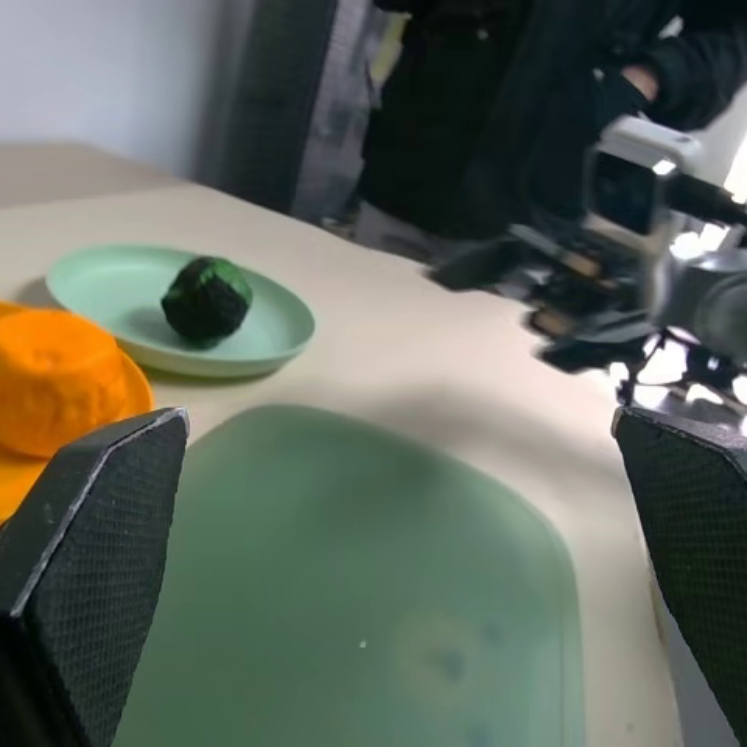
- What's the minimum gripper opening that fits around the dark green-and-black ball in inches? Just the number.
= 2.3
